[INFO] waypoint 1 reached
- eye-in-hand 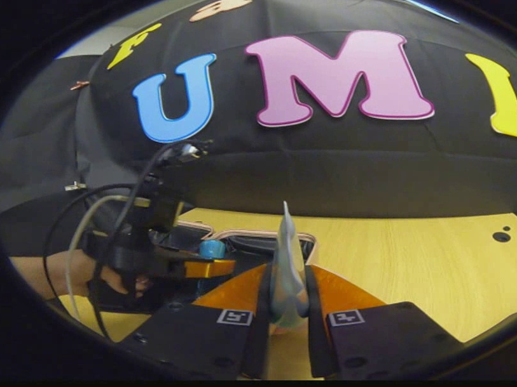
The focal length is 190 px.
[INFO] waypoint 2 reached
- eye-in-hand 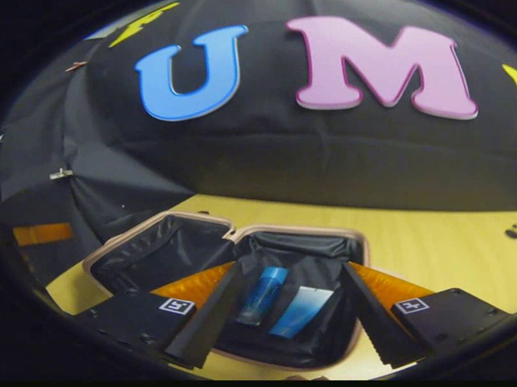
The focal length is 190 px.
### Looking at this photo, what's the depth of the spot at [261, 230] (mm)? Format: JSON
{"estimate_mm": 361}

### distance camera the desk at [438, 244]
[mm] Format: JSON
{"estimate_mm": 244}

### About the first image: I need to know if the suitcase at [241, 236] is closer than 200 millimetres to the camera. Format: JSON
{"estimate": false}

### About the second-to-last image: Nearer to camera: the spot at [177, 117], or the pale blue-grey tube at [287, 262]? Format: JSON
{"estimate": "pale blue-grey tube at [287, 262]"}

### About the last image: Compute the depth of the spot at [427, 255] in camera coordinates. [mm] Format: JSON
{"estimate_mm": 235}

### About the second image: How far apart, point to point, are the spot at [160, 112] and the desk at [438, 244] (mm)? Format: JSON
{"estimate_mm": 791}

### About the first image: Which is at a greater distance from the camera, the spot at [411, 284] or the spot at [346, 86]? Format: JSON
{"estimate": "spot at [346, 86]"}

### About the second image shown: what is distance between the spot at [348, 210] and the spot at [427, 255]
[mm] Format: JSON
{"estimate_mm": 244}

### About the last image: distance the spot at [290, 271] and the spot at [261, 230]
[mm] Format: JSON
{"estimate_mm": 104}

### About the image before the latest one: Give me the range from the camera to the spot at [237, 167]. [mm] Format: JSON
{"estimate_mm": 509}

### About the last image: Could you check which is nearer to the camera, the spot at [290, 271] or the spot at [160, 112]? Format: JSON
{"estimate": "spot at [290, 271]"}

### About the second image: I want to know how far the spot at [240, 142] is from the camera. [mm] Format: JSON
{"estimate_mm": 448}

